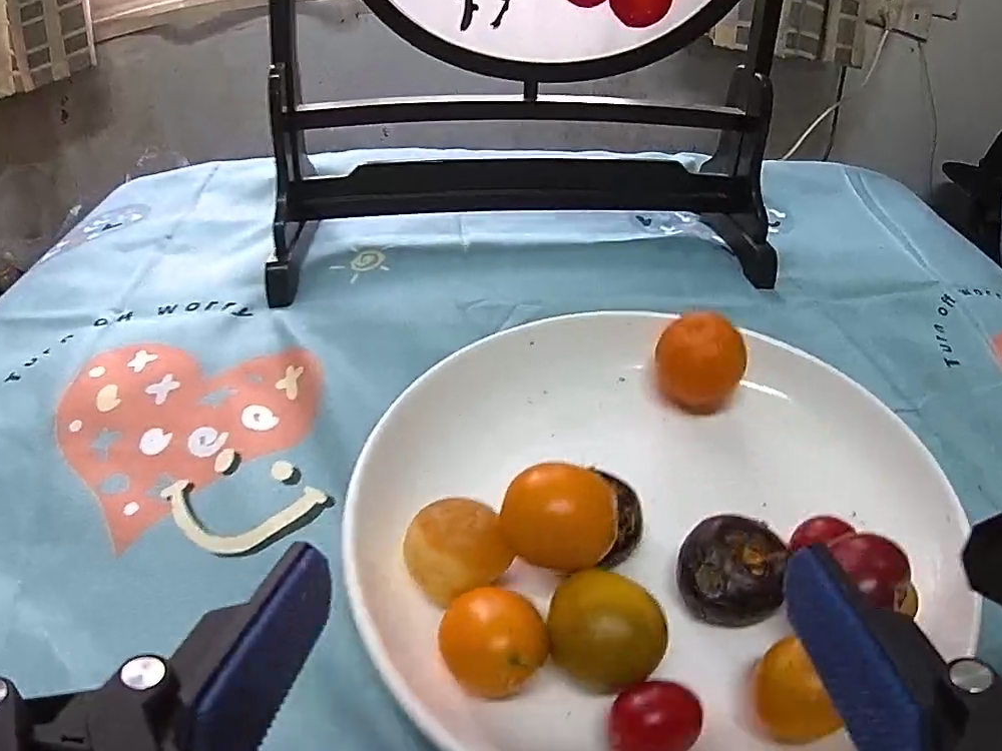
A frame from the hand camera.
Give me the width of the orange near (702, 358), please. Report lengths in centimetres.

4.8

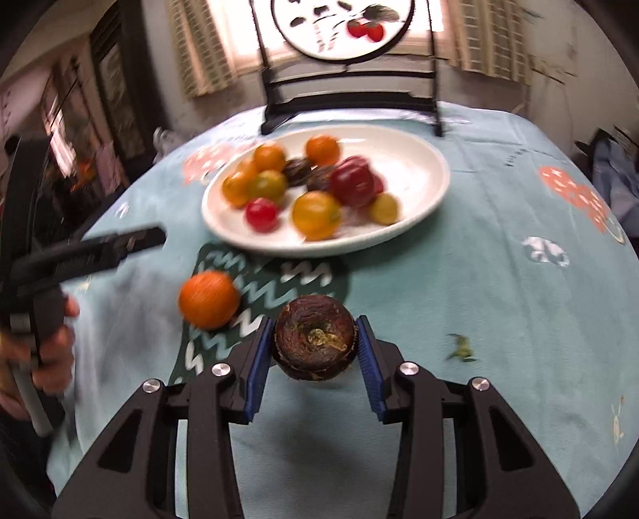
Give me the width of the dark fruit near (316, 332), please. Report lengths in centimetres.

3.7

